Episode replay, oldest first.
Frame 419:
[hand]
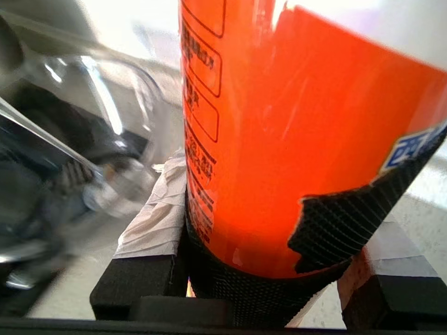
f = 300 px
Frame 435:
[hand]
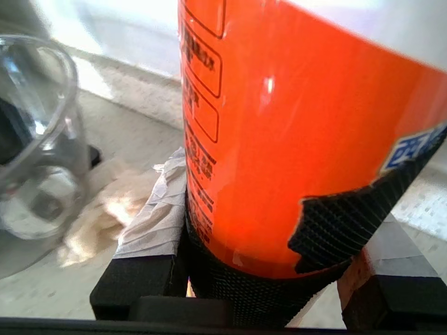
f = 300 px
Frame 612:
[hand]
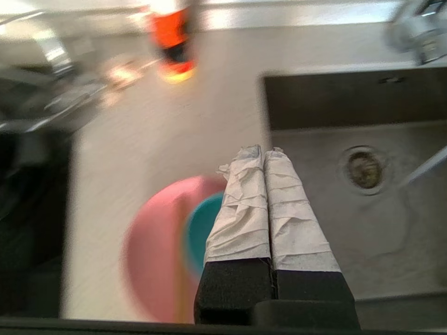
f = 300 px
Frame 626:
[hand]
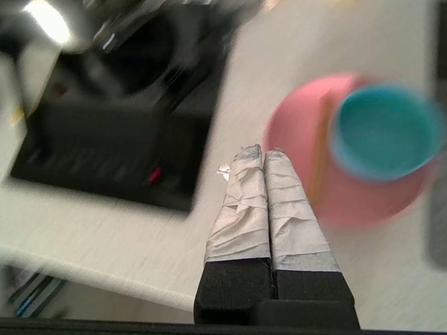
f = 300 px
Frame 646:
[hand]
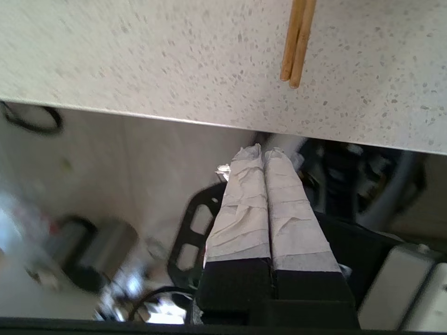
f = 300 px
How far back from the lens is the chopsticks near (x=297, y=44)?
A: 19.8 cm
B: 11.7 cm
A: 19.8 cm
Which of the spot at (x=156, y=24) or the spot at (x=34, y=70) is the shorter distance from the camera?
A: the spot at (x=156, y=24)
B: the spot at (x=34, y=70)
A: the spot at (x=156, y=24)
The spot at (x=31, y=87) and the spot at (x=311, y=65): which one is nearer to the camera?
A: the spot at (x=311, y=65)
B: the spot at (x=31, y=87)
A: the spot at (x=311, y=65)
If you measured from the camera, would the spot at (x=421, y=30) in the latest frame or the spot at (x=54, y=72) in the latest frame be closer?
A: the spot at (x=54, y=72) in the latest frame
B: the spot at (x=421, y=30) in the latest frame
B: the spot at (x=421, y=30) in the latest frame
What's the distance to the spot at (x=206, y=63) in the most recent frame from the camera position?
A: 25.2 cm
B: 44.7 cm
A: 25.2 cm
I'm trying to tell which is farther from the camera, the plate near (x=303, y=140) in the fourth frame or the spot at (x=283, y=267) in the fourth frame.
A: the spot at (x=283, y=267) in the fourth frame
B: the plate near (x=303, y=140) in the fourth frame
B: the plate near (x=303, y=140) in the fourth frame
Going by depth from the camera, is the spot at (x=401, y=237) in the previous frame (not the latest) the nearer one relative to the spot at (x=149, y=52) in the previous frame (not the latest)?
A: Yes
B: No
A: Yes
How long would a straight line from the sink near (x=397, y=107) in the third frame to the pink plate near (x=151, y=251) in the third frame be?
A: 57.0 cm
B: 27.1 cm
A: 57.0 cm
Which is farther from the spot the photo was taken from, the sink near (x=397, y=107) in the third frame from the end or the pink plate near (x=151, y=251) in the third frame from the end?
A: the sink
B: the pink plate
A: the sink
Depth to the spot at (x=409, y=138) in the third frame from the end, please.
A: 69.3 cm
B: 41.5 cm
A: 69.3 cm
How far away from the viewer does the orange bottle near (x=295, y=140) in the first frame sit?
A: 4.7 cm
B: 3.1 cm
A: 4.7 cm
